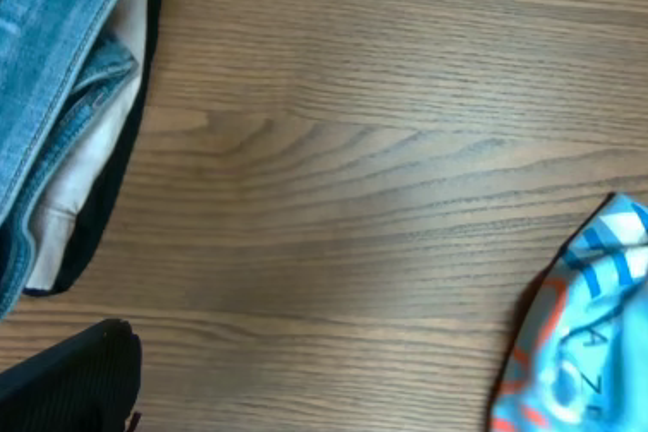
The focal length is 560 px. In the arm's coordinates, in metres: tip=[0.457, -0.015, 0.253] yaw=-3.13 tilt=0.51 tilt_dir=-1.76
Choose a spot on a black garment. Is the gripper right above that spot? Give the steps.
Black garment: at (102, 203)
Spot straight below the gripper: (357, 225)
Error right in the image: about -0.148 m
Error up in the image: about 0.013 m
Image right, in the arm's axes = (cos(yaw), sin(yaw)) = (cos(-3.13), sin(-3.13)) = (-1.000, -0.012)
Image up, in the arm's axes = (-sin(yaw), cos(yaw)) = (0.012, -1.000)
Move = error right * image right + error up * image up = -0.148 * (-1.000, -0.012) + 0.013 * (0.012, -1.000) = (0.148, -0.011) m
Goal = tip + move = (0.457, -0.015) + (0.148, -0.011) = (0.605, -0.026) m
Distance to move = sqrt(0.148^2 + (-0.011)^2) = 0.148 m
Lined up (within 0.02 m)? 0.148 >= 0.02, so no
